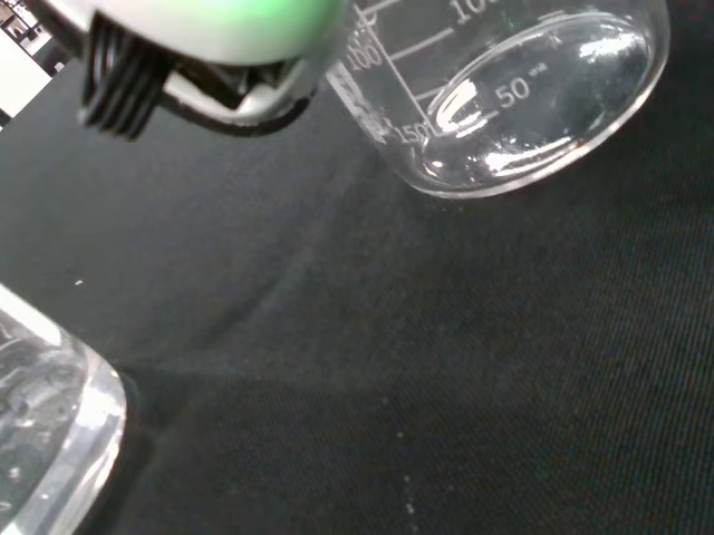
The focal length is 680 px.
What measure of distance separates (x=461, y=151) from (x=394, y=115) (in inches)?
0.61

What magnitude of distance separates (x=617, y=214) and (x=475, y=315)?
0.029m

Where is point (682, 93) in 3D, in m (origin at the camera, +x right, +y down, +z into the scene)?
(0.060, -0.033, 0.128)

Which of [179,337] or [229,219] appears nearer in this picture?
[179,337]

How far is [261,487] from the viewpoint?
119mm

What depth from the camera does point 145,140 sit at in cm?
30.3

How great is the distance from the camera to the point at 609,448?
0.089 metres

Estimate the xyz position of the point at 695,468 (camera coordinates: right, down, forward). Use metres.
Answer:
(0.040, 0.024, 0.082)

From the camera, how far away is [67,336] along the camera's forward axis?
153 millimetres

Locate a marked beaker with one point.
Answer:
(524,100)

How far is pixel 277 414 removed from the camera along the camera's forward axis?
0.130 meters

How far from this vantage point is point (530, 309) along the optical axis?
112mm

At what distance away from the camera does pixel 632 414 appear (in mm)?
91

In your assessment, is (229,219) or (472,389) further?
(229,219)

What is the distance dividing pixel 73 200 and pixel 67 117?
0.157 metres

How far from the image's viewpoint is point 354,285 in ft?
0.472

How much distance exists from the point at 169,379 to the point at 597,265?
9.9 centimetres
